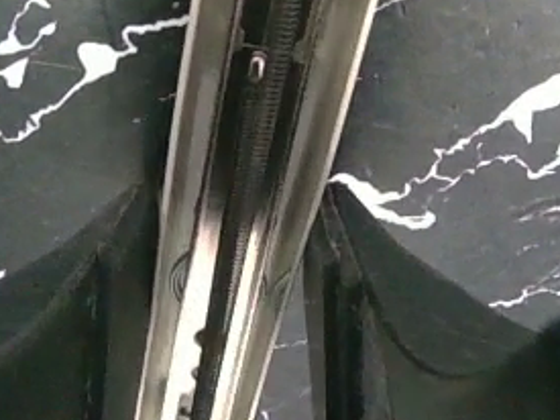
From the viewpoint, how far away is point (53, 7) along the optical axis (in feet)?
0.432

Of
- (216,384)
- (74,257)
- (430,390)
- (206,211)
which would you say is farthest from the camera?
(216,384)

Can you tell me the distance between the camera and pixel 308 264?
5.26 inches

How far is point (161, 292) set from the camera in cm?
14.4

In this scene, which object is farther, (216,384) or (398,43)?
(216,384)

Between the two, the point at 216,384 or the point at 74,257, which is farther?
the point at 216,384

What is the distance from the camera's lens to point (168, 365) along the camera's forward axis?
0.507ft

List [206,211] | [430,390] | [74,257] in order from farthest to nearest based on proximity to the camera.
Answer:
[206,211]
[74,257]
[430,390]

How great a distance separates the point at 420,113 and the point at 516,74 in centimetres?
1.8

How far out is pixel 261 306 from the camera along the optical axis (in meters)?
0.147

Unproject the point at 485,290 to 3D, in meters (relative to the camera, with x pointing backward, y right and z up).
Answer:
(-0.172, 0.043, -0.016)

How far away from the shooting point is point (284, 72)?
0.119 m

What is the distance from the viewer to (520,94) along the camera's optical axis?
141mm

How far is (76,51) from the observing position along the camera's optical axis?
0.450 feet

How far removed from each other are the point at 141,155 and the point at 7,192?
0.095 feet

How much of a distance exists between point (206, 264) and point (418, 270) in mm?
50

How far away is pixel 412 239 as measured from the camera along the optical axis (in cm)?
16.3

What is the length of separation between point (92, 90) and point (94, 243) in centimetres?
4.3

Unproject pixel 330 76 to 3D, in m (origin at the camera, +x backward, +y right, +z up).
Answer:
(-0.117, 0.007, 0.020)

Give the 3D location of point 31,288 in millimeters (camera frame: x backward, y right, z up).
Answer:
(-93, -28, -9)

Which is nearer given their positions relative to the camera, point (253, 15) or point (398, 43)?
point (253, 15)

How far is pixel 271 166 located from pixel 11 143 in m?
0.054
